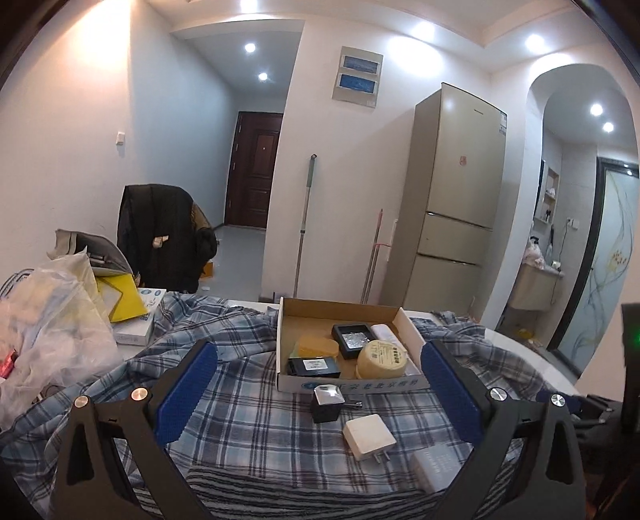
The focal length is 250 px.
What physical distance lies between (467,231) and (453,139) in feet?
1.820

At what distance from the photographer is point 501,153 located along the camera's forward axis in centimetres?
109.6

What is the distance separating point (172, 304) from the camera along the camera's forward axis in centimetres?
36.9

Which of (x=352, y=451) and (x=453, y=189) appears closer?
(x=352, y=451)

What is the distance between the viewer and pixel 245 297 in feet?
6.431

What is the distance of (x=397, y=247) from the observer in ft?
5.453

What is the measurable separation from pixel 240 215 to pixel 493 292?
399.8cm

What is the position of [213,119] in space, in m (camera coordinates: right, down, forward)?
(-1.499, -2.124, 2.746)

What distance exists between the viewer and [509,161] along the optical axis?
130.5 cm

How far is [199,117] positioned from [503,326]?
4.296 metres

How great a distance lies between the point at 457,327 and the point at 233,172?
434.6 centimetres

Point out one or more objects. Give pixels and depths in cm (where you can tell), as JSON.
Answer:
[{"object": "checked cloth", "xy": [240, 416], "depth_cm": 24.2}, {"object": "pale flat box", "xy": [434, 469]}, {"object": "cardboard box", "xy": [360, 385], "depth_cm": 29.4}, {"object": "white charger", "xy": [368, 436], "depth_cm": 22.1}]

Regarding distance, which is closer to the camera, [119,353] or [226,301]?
[119,353]

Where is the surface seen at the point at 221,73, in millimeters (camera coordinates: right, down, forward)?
(-1354, -2712, 2375)

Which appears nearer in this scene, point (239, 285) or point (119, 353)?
point (119, 353)

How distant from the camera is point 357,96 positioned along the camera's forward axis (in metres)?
1.422

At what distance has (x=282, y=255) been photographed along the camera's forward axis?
1802 millimetres

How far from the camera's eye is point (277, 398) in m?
0.281
